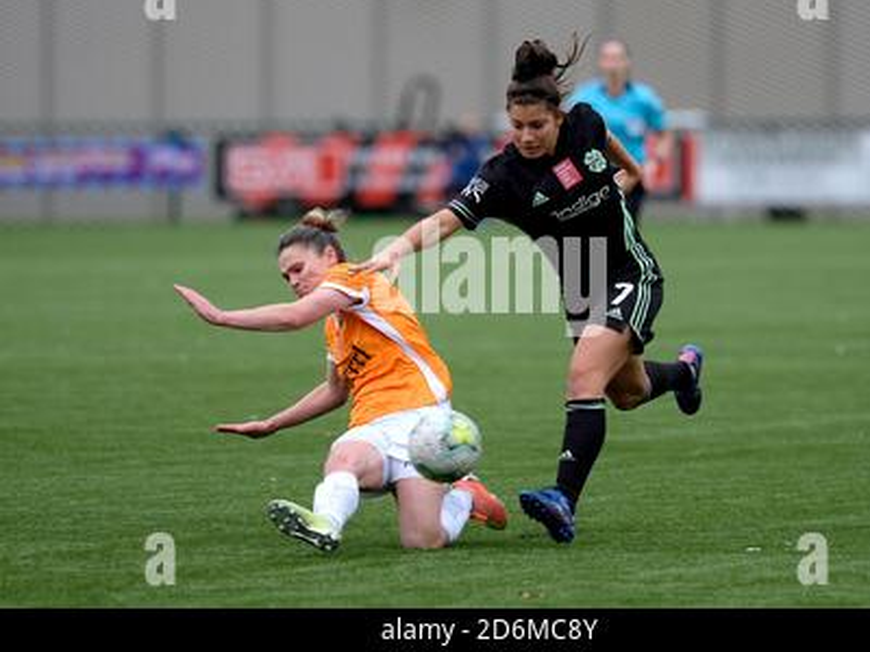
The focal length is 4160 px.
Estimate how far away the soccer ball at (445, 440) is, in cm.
1550.0
